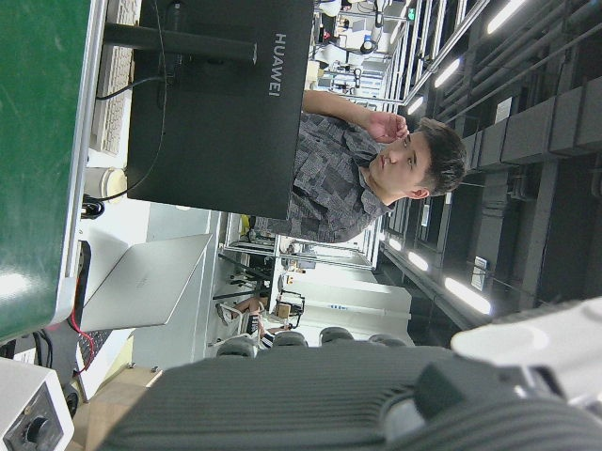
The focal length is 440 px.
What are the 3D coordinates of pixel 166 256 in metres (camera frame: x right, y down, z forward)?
(-0.288, 0.060, 0.921)

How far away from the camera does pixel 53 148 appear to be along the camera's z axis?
0.317 meters

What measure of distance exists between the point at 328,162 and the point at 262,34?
41.7 centimetres

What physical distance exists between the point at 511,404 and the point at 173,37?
77.3cm

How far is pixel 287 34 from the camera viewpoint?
2.449ft

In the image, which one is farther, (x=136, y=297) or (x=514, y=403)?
(x=136, y=297)

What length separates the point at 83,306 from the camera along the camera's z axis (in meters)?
0.842

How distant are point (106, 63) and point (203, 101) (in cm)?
18.5

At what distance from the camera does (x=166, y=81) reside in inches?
30.39

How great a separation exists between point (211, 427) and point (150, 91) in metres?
0.816

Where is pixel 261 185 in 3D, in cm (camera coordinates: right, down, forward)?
(-7.3, -7.7, 77.4)

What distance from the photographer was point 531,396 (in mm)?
68

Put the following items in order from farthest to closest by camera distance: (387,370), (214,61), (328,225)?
(328,225) → (214,61) → (387,370)

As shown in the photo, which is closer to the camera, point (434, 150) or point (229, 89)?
point (229, 89)

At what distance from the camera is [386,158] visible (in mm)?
1034

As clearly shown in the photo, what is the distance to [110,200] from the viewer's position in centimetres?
77.0

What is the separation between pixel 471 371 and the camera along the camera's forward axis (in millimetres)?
76

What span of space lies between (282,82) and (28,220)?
21.10 inches

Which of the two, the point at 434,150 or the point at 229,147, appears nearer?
the point at 229,147

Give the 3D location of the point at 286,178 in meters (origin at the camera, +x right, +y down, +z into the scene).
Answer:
(-0.028, -0.088, 0.768)

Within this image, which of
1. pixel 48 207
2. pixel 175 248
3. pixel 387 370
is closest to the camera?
pixel 387 370

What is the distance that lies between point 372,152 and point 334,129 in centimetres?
11.7

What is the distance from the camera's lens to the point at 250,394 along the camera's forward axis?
0.081 metres
